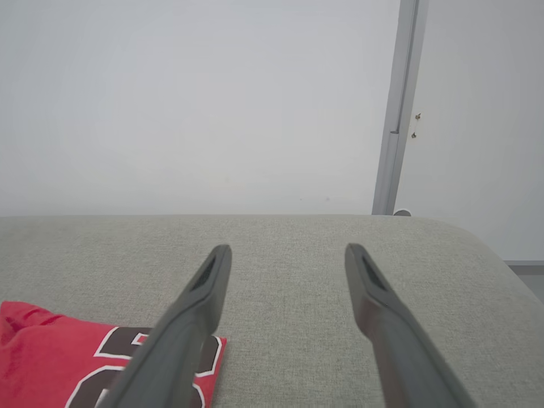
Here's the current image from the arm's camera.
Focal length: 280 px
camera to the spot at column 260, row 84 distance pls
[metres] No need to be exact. About 0.53 metres.
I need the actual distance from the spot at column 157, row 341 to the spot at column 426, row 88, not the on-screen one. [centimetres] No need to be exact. Approximately 66 centimetres.
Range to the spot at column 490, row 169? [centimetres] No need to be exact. Roughly 63 centimetres from the viewpoint.
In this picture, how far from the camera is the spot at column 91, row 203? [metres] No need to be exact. Somewhere near 0.66 metres.
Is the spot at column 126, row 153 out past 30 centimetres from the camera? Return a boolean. true
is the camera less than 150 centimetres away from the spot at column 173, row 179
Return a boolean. true
